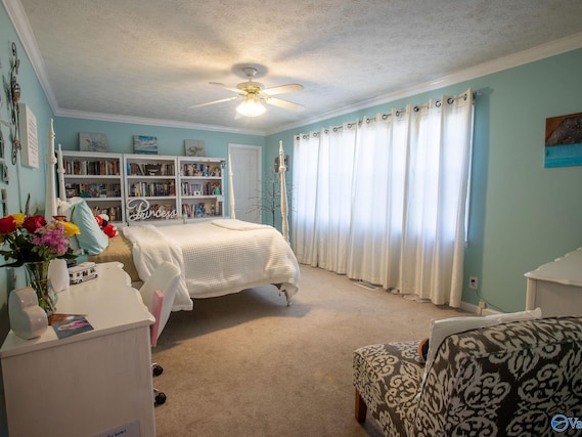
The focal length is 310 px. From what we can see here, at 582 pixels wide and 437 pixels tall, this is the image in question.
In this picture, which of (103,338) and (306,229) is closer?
(103,338)

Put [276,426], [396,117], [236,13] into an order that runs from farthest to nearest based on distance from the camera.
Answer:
1. [396,117]
2. [236,13]
3. [276,426]

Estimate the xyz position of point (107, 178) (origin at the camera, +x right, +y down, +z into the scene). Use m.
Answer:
(-2.85, -0.62, 4.72)

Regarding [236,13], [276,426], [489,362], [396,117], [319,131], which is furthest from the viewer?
[319,131]

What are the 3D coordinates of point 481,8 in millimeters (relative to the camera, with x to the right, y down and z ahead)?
(1191, -1315, 1937)

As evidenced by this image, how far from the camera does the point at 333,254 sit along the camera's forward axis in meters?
4.57

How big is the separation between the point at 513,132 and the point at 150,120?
481cm

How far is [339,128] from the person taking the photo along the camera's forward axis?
434 cm

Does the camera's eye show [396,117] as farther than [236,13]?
Yes

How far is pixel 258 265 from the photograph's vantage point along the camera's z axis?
10.0 ft

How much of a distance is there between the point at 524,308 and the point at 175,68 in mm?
3792

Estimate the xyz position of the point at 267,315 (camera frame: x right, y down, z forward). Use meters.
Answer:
(-0.24, 0.97, 3.05)

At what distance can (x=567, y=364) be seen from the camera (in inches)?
34.1

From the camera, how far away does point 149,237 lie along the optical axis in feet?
9.37

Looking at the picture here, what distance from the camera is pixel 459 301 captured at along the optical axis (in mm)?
3150

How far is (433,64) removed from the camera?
2841mm

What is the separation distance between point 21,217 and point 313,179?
3.97 meters

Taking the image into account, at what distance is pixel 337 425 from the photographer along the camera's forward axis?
65.0 inches

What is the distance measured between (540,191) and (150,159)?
16.5 feet

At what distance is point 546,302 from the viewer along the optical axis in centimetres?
161

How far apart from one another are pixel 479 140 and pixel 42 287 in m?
3.49

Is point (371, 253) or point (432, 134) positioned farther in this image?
point (371, 253)

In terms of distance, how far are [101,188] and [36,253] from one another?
4.02 metres
